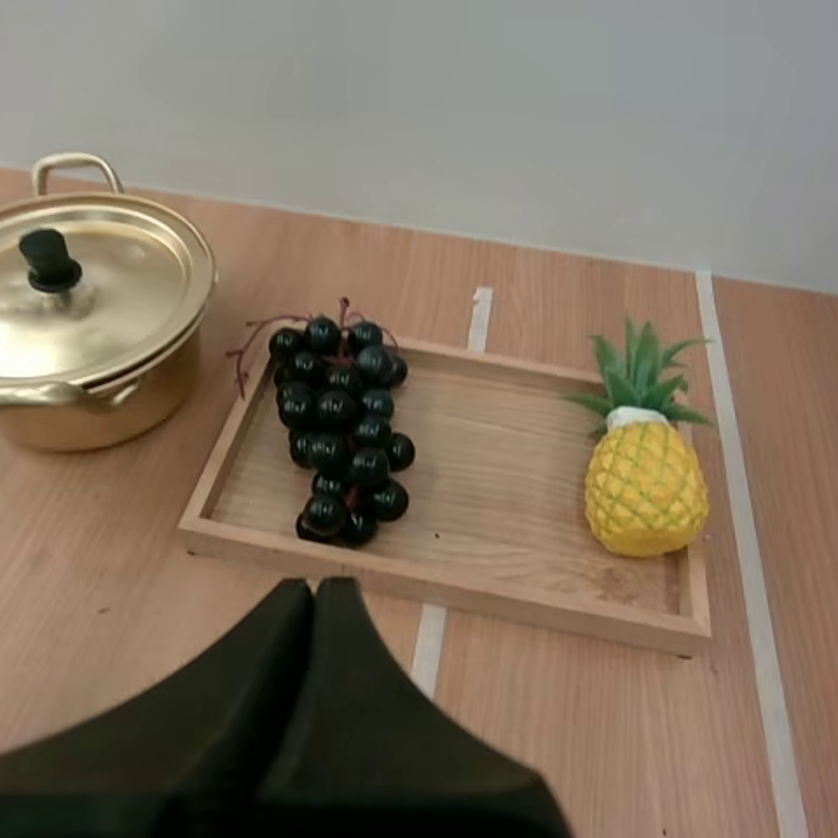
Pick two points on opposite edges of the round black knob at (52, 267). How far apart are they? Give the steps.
Physical size ≈ 3.3 cm
Endpoints: (40, 229), (61, 292)
Apparent size = √((61 − 40)² + (292 − 229)²) = 66 px
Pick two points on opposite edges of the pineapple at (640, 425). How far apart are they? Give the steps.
Physical size ≈ 12.6 cm
Endpoints: (632, 325), (652, 554)
Apparent size = √((652 − 632)² + (554 − 325)²) = 230 px
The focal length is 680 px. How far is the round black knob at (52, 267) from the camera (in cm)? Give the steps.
Depth = focal length × physical size ÷ apparent size = 680 × 3.3 ÷ 66 = 34.0 cm
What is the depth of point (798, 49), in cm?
39.3
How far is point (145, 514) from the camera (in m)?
0.368
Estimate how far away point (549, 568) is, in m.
0.349
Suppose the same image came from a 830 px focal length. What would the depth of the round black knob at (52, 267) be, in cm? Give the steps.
Depth = focal length × physical size ÷ apparent size = 830 × 3.3 ÷ 66 = 41.5 cm
